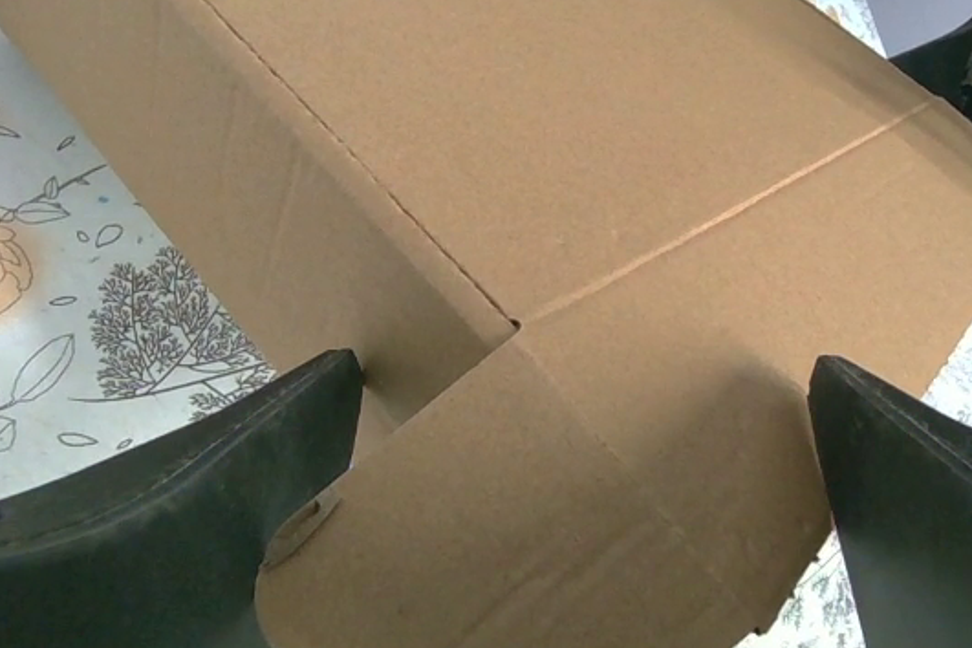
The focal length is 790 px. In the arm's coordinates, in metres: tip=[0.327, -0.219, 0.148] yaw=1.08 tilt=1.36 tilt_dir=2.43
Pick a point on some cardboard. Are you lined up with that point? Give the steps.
Cardboard: at (518, 160)
Where the gripper would land if it went straight down: (589, 369)
Error right in the image ~ -0.016 m
Error up in the image ~ 0.040 m
Image right, in the arm's axes = (cos(yaw), sin(yaw)) = (cos(1.08), sin(1.08)) = (0.471, 0.882)
Image up, in the arm's axes = (-sin(yaw), cos(yaw)) = (-0.882, 0.471)
Move = error right * image right + error up * image up = -0.016 * (0.471, 0.882) + 0.040 * (-0.882, 0.471) = (-0.043, 0.005) m
Goal = tip + move = (0.327, -0.219) + (-0.043, 0.005) = (0.284, -0.214) m
Length of the move = sqrt((-0.043)**2 + 0.005**2) = 0.043 m
Lined up (within 0.02 m)? 0.043 >= 0.02, so no
